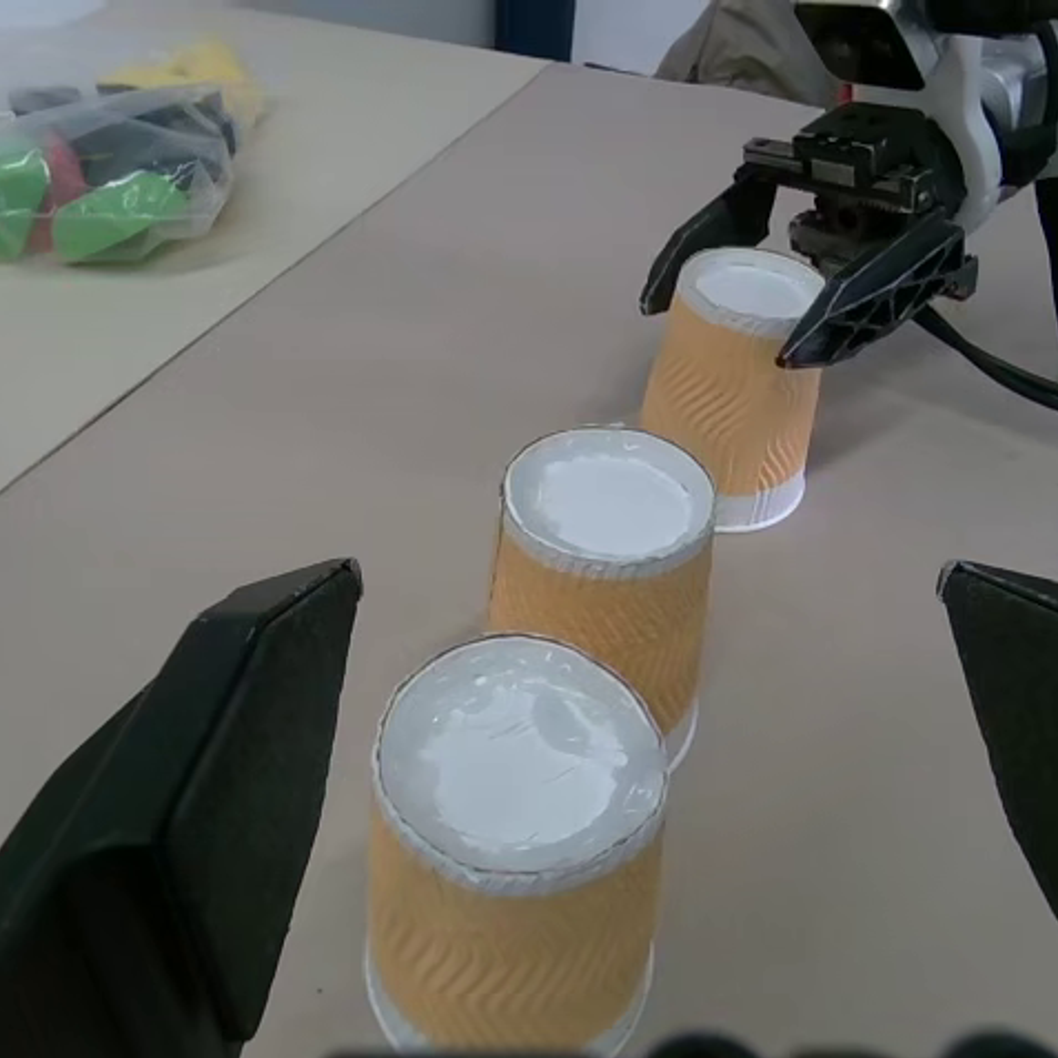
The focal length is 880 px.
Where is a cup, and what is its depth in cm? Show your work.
Pixel: (520, 755)
Endpoints: (372, 838), (660, 851)
Size in pixels = √((660 − 372)² + (851 − 838)²) = 288 px
Real size ≈ 4.9 cm
Depth = focal length × real size / size in pixels = 880 × 4.9 / 288 = 15.0 cm
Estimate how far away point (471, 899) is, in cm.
13.6
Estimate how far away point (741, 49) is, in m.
1.151
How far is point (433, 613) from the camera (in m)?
0.278
